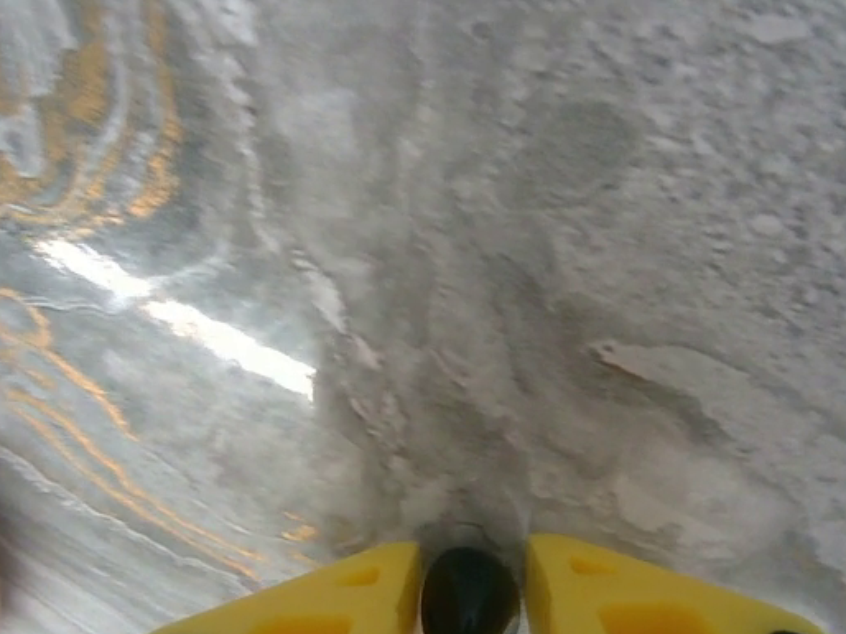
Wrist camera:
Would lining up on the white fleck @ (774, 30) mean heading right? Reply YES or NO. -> YES.
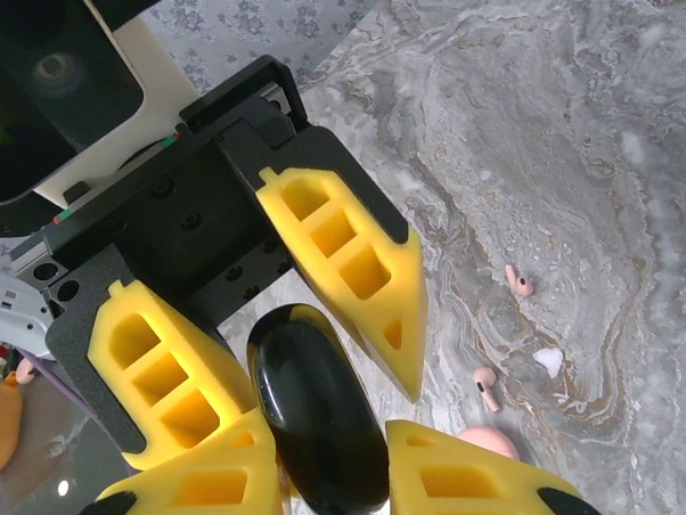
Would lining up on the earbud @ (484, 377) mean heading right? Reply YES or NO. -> YES.
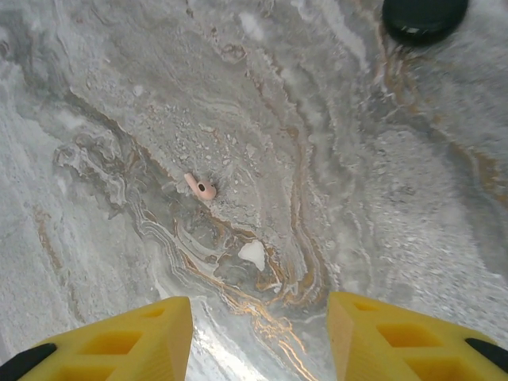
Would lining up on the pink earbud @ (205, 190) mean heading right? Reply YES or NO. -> NO.
